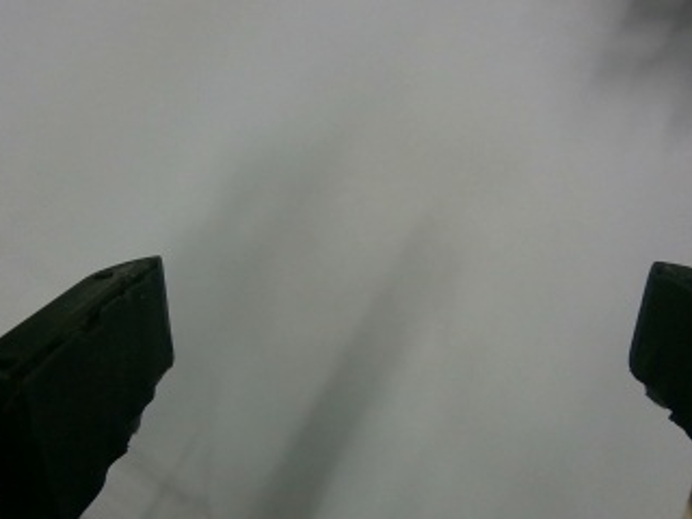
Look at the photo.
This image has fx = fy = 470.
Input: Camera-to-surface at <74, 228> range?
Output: approximately 24.5 cm
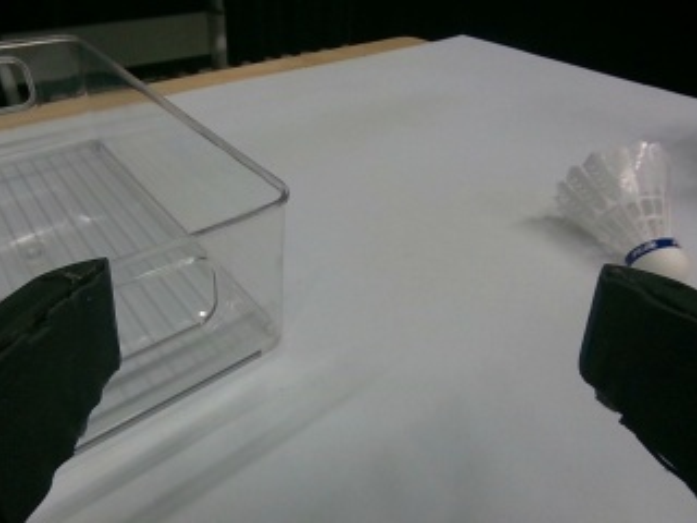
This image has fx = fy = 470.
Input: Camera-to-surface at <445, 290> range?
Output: approximately 25.7 cm
